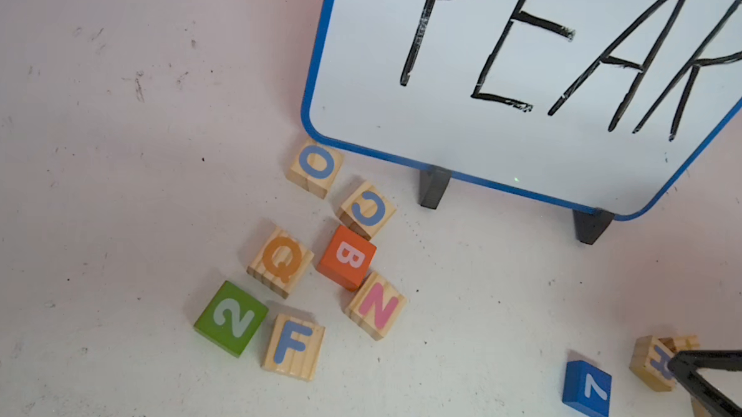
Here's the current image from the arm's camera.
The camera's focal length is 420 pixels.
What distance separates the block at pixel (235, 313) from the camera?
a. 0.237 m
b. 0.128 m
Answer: a. 0.237 m
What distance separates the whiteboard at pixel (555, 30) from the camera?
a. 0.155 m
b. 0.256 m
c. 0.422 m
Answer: b. 0.256 m
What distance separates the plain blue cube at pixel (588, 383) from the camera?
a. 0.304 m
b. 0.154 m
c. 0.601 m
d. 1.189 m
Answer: a. 0.304 m
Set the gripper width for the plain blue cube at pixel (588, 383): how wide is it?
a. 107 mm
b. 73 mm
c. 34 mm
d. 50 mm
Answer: c. 34 mm
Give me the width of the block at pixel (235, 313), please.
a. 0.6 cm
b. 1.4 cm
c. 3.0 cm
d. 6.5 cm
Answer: c. 3.0 cm
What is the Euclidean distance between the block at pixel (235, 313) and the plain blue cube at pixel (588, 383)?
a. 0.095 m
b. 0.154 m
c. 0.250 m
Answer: c. 0.250 m
